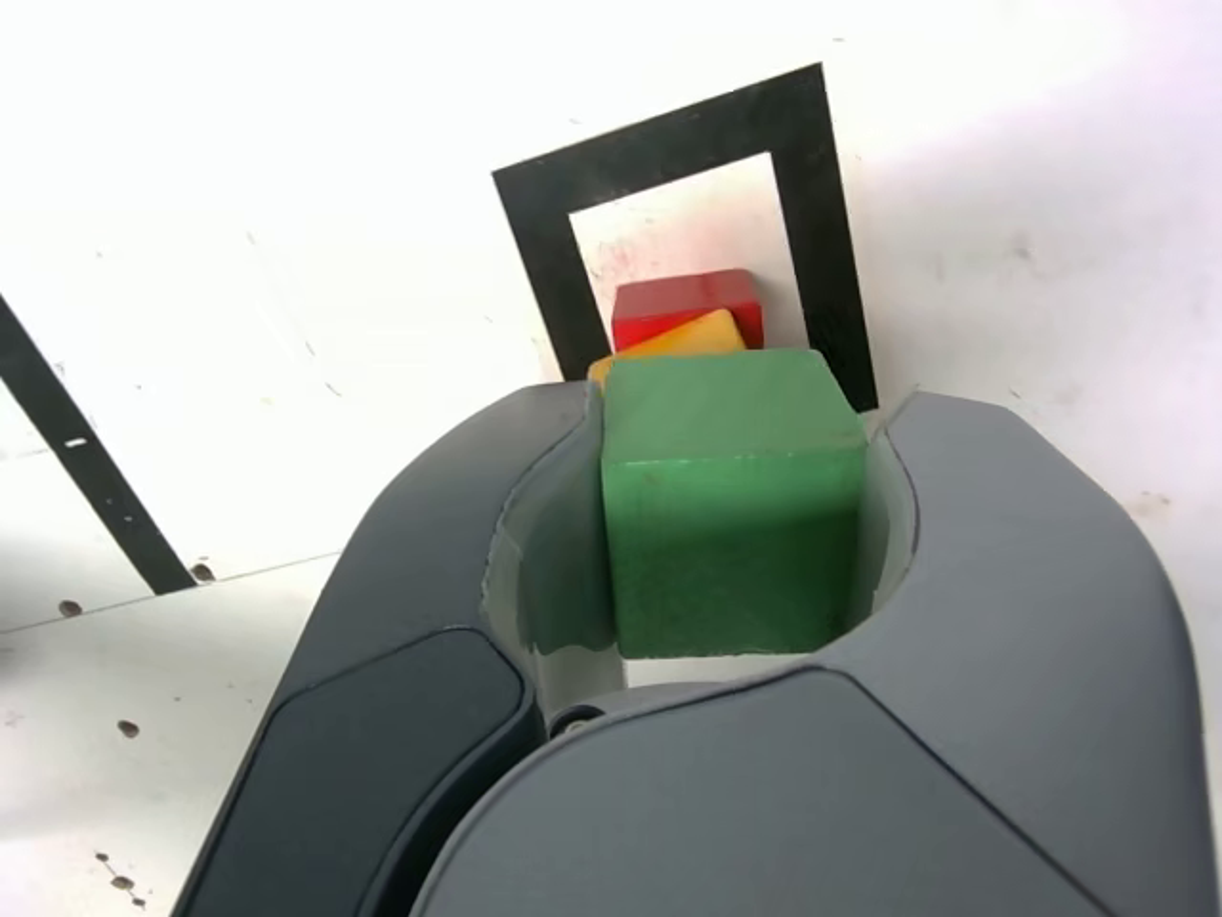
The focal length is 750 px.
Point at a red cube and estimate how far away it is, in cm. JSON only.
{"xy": [652, 306], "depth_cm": 20.5}
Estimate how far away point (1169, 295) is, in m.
0.226
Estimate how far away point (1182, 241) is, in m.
0.219
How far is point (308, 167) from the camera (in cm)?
22.3
